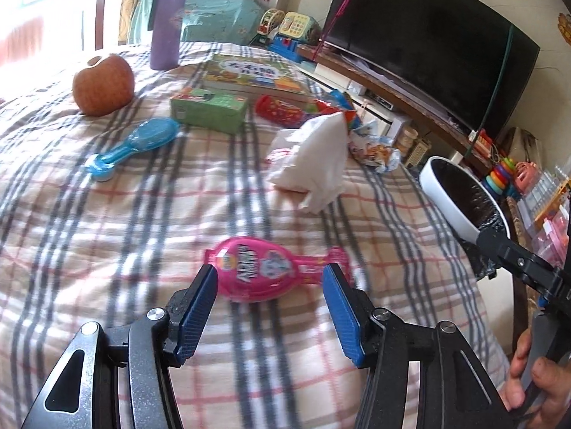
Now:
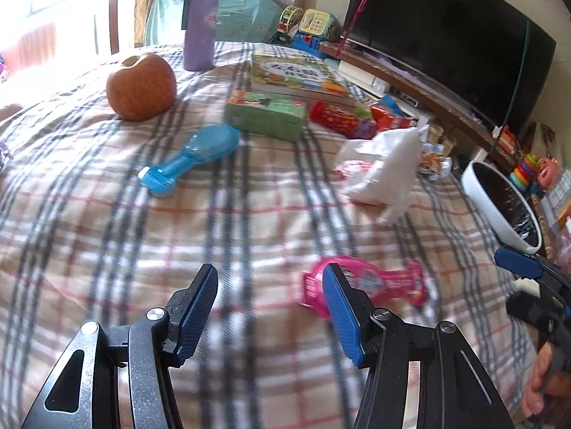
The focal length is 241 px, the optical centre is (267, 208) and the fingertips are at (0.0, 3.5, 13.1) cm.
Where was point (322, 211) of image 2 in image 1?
[243, 196]
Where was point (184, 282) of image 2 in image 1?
[106, 252]
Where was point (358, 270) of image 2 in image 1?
[262, 251]
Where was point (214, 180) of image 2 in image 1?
[149, 167]
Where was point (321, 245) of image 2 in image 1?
[234, 227]
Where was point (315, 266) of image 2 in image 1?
[219, 244]
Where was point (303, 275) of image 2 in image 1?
[206, 251]
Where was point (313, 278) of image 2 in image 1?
[215, 254]
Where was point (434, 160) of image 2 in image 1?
[380, 152]
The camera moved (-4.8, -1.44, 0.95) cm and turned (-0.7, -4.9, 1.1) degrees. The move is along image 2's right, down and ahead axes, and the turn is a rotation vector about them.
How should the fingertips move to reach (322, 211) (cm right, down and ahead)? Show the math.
Same point in image 1: (243, 196)
Lens distortion: small
Without the rotation = (243, 196) rotated by (0.7, 4.9, -1.1) degrees = (263, 193)
Disparity in x = 263 - 322 = -59 px
Pixels from centre = 263 - 267 = -4 px
Depth = (focal length * move right - pixels from centre * move ahead) / disparity = (241 * (-4.8) - (-4) * 0.95) / (-59) = (-1156.8 - (-3.8)) / (-59) = -1153 / (-59) = 19.5 cm
Right of the camera = (x - centre x) * depth / focal length = (322 - 267) * 19.5 / 241 = 4.5 cm
Down from the camera = (y - centre y) * depth / focal length = (211 - 208) * 19.5 / 241 = 0.2 cm
From the fingertips = (right, down, depth) - fingertips = (4.5, 0.2, 19.5) - (0.0, 3.5, 13.1) = (4.5, -3.3, 6.4) cm
If I closed now, would that point be between the fingertips? no
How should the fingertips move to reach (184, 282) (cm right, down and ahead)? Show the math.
Same point in image 1: (106, 252)
Lens distortion: too large to triangulate
Depth by eye: about 13.9 cm
Right of the camera: about -5.2 cm
Down from the camera: about 4.6 cm
From the fingertips = (right, down, depth) - fingertips = (-5.2, 4.6, 13.9) - (0.0, 3.5, 13.1) = (-5.2, 1.1, 0.8) cm
If I closed now, would that point be between the fingertips? no
